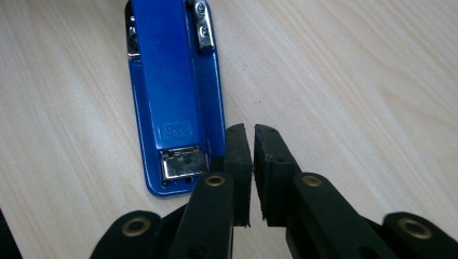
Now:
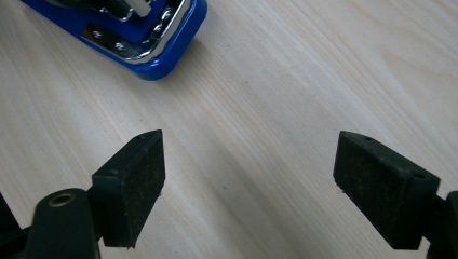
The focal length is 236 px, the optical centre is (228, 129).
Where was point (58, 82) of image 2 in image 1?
[70, 79]
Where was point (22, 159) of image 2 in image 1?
[20, 153]
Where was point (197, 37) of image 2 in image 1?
[216, 52]
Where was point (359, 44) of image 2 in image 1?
[362, 80]
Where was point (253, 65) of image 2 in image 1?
[267, 86]
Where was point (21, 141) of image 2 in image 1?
[21, 135]
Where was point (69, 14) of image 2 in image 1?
moved
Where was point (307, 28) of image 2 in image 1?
[318, 59]
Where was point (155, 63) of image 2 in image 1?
moved
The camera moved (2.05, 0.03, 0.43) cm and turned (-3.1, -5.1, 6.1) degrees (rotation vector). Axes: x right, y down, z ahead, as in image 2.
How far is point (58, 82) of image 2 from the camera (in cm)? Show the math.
In image 1: (70, 79)
Lens distortion: small
Without the rotation = (70, 79) rotated by (3.1, 5.1, -6.1) degrees = (93, 84)
Shift in x = 93 − 58 = 35 px
Pixels from centre = 93 − 228 = -135 px
Depth = (focal length × move right − pixels from centre × move ahead) / shift = (236 × 2.05 − (-135) × 0.43) / 35 = (483.8 − (-58.05)) / 35 = 541.85 / 35 = 15.5 cm
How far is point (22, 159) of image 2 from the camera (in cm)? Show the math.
In image 1: (20, 153)
Lens distortion: small
Without the rotation = (20, 153) rotated by (3.1, 5.1, -6.1) degrees = (58, 158)
Shift in x = 58 − 22 = 36 px
Pixels from centre = 58 − 228 = -170 px
Depth = (focal length × move right − pixels from centre × move ahead) / shift = (236 × 2.05 − (-170) × 0.43) / 36 = (483.8 − (-73.1)) / 36 = 556.9 / 36 = 15.5 cm
